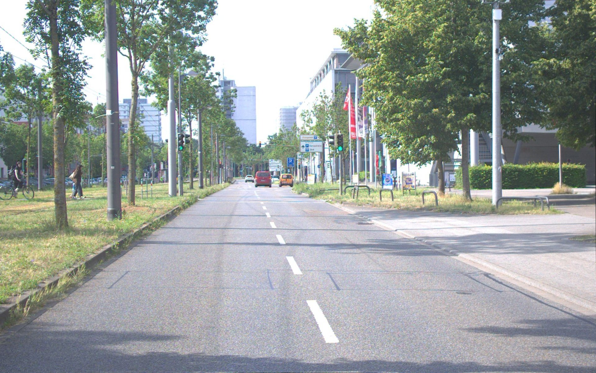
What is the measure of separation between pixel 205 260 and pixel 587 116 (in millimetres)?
28383

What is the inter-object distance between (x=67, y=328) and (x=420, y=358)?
3.41m

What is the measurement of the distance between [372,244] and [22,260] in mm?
8029

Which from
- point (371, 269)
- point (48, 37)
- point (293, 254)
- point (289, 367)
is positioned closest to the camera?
point (289, 367)

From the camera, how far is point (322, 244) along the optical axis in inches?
821

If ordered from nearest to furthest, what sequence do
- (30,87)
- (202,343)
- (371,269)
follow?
(202,343)
(371,269)
(30,87)

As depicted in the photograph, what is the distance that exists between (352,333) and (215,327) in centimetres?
131

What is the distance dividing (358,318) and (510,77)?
92.8ft

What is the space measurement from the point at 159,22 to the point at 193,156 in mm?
23474

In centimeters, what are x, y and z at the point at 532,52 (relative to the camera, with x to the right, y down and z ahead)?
(873, -476, 3932)

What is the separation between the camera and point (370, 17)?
3922 cm

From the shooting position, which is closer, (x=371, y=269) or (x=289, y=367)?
(x=289, y=367)

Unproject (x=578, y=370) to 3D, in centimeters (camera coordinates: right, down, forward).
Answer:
(220, 145, 827)

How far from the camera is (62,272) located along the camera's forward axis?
1336cm

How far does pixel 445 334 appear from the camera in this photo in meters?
9.93

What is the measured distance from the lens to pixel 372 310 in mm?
11530

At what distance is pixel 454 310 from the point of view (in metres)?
11.5

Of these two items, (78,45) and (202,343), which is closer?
(202,343)

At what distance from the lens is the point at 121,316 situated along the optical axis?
10.9 m

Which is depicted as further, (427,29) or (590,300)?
(427,29)

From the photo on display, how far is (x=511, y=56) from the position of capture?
119 feet

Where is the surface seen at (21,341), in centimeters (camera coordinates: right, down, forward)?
(-239, 137, 928)

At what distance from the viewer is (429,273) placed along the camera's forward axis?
1563cm
